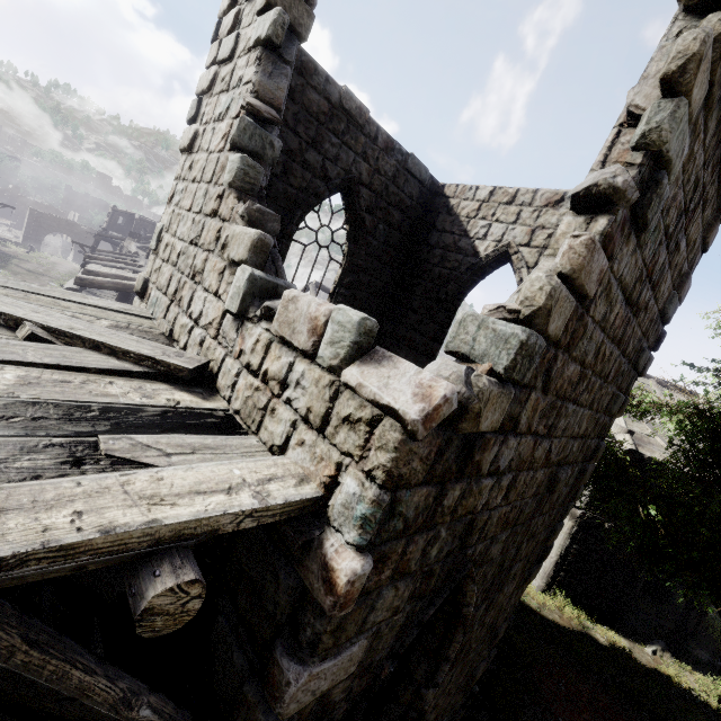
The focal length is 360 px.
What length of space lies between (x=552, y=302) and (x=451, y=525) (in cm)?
193

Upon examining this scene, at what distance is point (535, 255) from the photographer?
23.9 ft

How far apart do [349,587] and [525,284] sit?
2.31 meters

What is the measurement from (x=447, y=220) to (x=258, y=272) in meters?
6.74

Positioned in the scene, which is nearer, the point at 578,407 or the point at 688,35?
the point at 688,35

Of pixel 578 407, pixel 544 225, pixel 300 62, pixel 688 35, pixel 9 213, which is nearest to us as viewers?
pixel 688 35

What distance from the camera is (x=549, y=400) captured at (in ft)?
11.3

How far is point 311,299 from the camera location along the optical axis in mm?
2824

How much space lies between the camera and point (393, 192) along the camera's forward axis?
838 cm

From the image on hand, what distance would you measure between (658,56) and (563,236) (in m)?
1.73

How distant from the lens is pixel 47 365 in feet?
9.19

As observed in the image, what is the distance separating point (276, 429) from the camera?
113 inches

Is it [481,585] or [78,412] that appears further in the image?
[481,585]

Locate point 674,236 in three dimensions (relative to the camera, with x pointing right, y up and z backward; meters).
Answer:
(3.67, 1.46, -4.22)

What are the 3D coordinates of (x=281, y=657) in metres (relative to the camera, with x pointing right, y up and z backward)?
(-0.51, -1.91, -2.31)

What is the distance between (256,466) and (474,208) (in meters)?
8.08

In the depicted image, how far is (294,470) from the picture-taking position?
8.32 feet

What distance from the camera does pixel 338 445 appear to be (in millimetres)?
2371

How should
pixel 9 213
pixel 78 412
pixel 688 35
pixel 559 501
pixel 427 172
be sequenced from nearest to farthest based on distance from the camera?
pixel 78 412 < pixel 688 35 < pixel 559 501 < pixel 427 172 < pixel 9 213

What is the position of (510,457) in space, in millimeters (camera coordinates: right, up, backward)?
(1398, -906, -3352)

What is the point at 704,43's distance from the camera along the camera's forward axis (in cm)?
257

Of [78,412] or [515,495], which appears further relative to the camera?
[515,495]

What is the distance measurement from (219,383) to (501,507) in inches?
125
